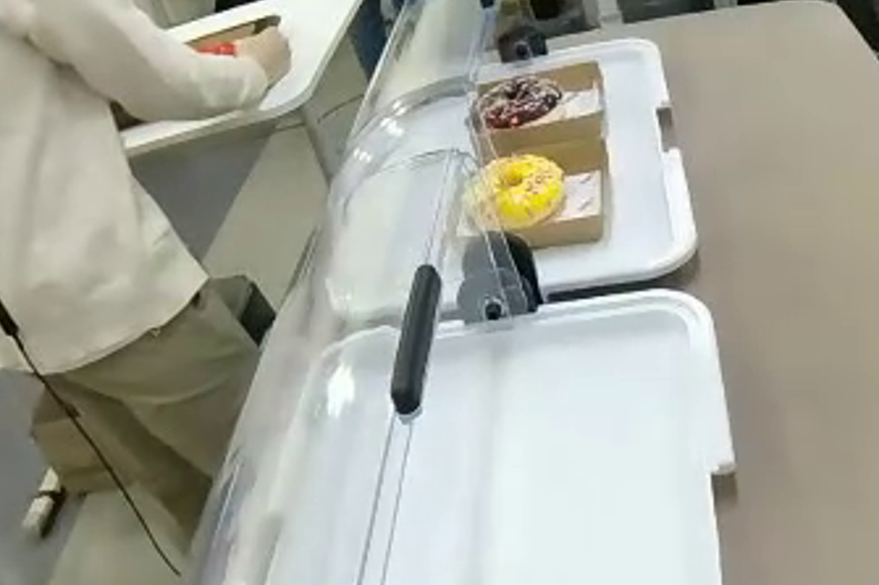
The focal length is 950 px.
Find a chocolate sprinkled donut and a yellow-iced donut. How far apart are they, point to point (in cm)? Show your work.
Chocolate sprinkled donut: pixel (518, 106), depth ≈ 94.0 cm
Yellow-iced donut: pixel (518, 190), depth ≈ 82.6 cm
Gap across the image ≈ 11.0 cm
Depth gap = 94.0 - 82.6 = 11.4 cm
Distance = √(gap across the image² + depth gap²) = √(11.0² + 11.4²) = 15.8 cm
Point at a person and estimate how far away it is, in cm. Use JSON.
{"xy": [40, 129], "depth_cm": 88.7}
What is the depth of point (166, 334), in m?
1.05
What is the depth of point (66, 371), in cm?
104.1
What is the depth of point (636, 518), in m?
0.56
